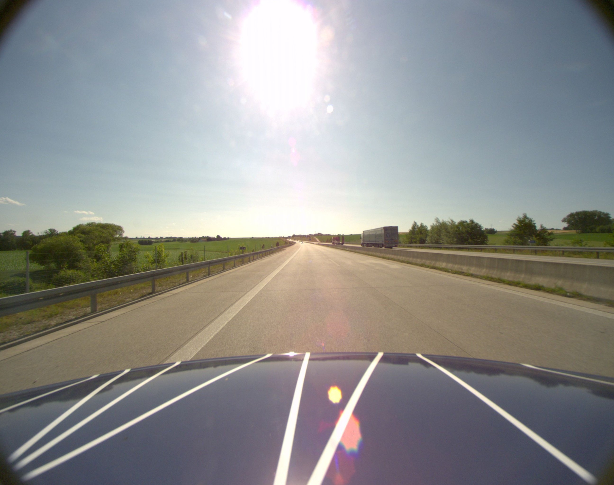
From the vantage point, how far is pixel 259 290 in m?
7.69

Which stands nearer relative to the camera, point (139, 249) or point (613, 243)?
point (139, 249)

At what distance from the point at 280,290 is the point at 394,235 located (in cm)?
3227

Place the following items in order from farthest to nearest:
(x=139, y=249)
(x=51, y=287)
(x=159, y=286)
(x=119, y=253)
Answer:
(x=51, y=287)
(x=119, y=253)
(x=139, y=249)
(x=159, y=286)

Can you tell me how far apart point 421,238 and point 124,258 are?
46.1 metres

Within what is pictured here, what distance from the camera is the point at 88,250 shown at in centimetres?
4996

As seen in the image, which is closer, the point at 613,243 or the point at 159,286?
the point at 159,286

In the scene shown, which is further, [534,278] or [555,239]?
[555,239]

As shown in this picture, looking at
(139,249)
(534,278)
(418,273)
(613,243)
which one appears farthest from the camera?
(613,243)

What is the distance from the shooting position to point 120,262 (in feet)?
44.5

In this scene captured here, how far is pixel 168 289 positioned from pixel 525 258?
23.1 meters

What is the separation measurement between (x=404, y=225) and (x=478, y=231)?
983 centimetres

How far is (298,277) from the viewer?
409 inches

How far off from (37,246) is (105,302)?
199ft

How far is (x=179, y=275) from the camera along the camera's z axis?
27.6 ft

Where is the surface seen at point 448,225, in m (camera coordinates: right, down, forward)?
(23.58, -3.24, 36.36)

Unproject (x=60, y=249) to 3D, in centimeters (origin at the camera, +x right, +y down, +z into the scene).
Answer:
(-5013, 99, 4354)

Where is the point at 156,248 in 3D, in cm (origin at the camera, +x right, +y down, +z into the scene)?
(-1105, 23, 1574)

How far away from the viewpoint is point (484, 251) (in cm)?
2589

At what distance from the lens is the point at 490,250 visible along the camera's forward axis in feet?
83.0

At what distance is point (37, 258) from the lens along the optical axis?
4188cm

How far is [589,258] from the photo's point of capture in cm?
1520

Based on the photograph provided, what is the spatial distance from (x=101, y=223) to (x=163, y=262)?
6672 centimetres
